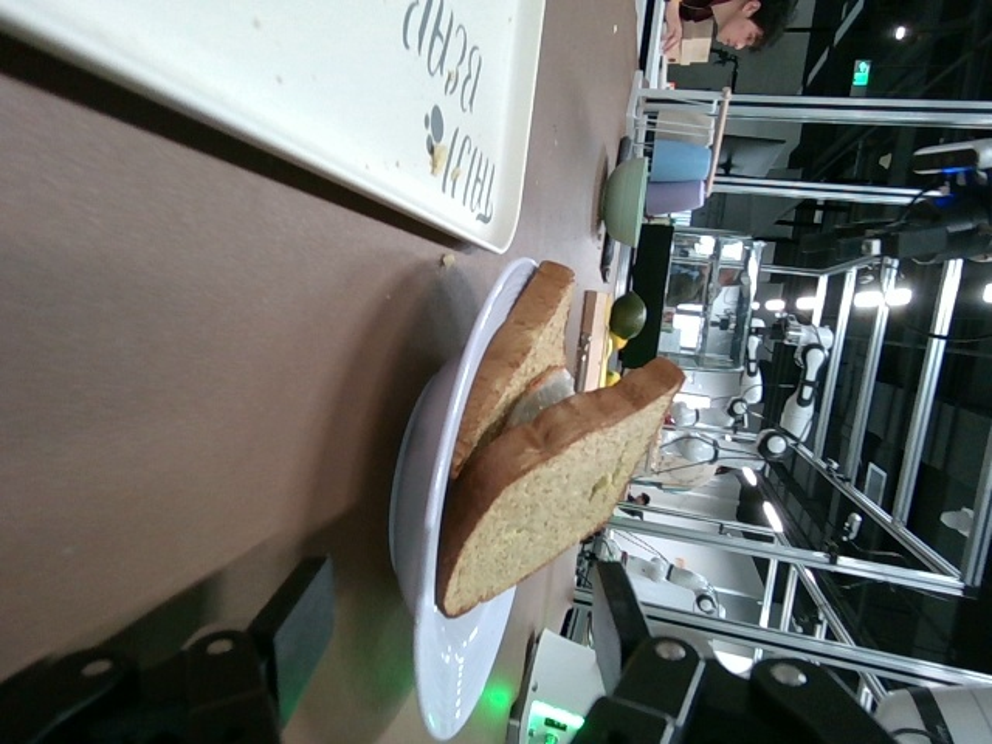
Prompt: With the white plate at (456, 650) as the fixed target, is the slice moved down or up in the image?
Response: Down

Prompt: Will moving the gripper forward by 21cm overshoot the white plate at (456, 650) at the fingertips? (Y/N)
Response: Y

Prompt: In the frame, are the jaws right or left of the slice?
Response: Left

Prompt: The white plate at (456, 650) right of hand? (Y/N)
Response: N

